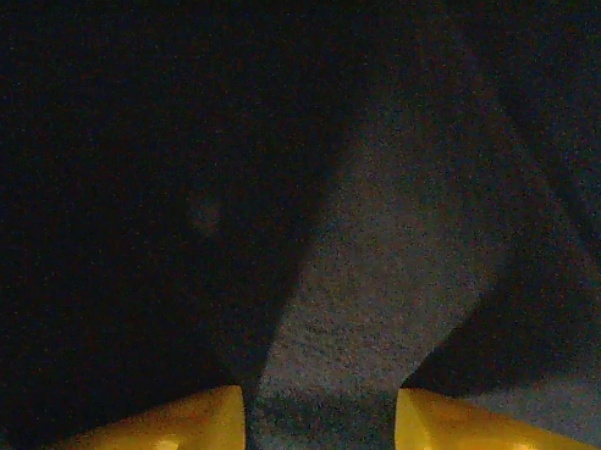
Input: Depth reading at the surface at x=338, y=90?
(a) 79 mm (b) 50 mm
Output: (a)
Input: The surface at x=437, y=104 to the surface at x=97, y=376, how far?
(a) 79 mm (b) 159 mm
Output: (a)
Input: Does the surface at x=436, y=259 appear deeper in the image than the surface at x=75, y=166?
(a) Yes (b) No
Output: (a)
